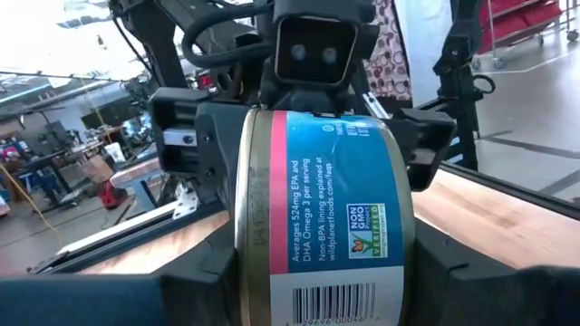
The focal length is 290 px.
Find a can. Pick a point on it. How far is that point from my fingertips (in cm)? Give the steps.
Where the fingertips would meet: pixel (319, 216), depth ≈ 11.0 cm
Can: pixel (324, 220), depth ≈ 7.0 cm
Forward = object depth - fingertip depth = 7.0 - 11.0 = -4.0 cm
Right of the fingertips ≈ -0.2 cm
Down from the fingertips ≈ -0.6 cm
Total distance = √(forward² + right² + down²) = √((-4.0)² + (-0.2)² + (-0.6)²) = 4.0 cm
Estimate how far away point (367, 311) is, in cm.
7.0
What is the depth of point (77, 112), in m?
4.442
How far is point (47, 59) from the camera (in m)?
4.182
